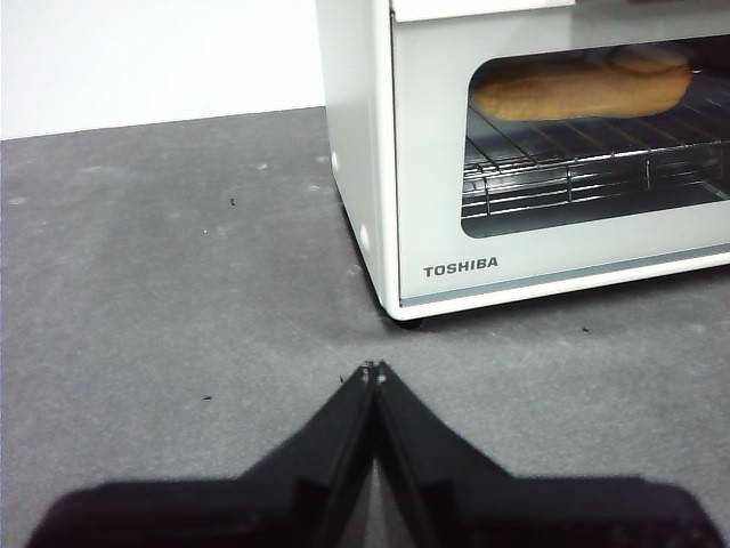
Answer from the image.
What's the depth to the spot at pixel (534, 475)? Around 230 millimeters.
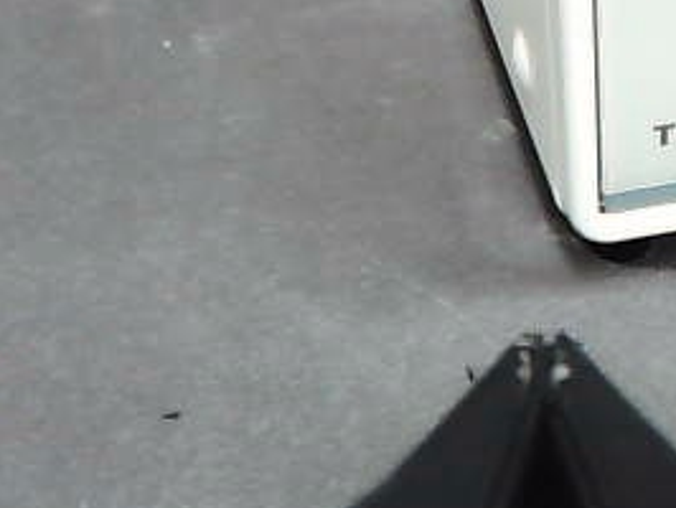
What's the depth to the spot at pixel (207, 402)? Around 295 millimeters.
